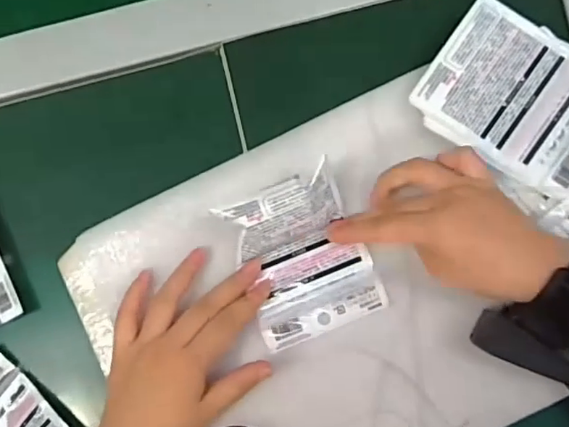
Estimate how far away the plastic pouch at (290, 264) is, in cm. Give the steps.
Edge pixels: (270, 186), (332, 329)
Physical size ≈ 11.5 cm
Apparent size = √((332 - 270)² + (329 - 186)²) = 156 px
Focal length ≈ 560 px
Distance from the camera = focal length × physical size / apparent size = 560 × 11.5 / 156 = 41.3 cm
